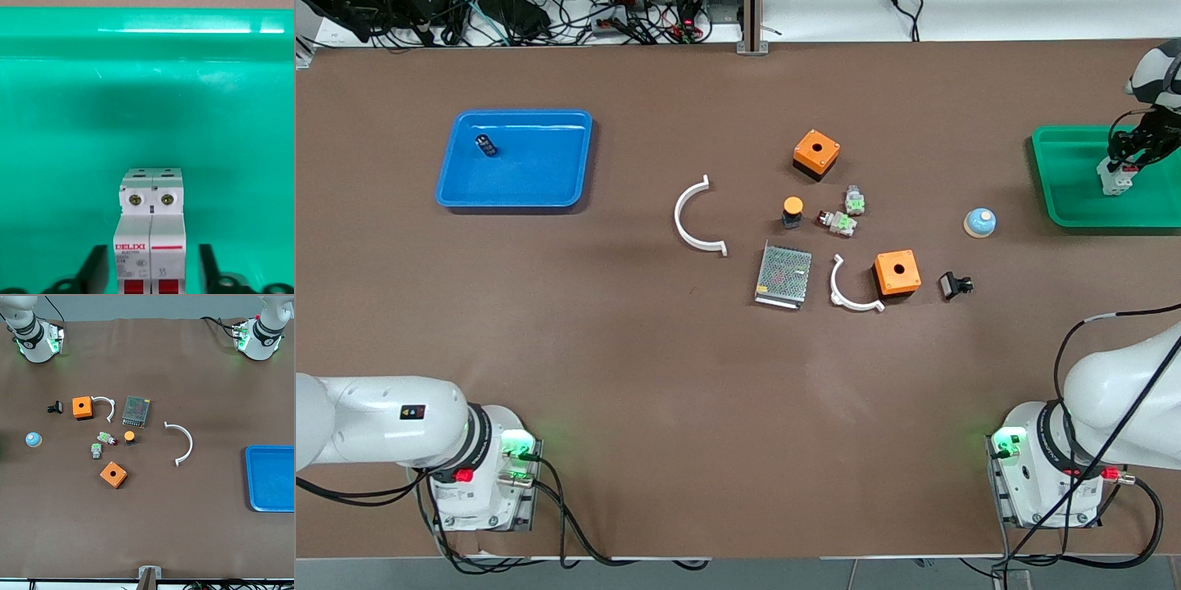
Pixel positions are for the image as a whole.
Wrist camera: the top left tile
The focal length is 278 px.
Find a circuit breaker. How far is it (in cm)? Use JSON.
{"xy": [151, 259], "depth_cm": 13.5}
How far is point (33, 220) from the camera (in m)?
0.204
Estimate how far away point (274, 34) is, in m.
0.150
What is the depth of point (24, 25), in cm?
14.6
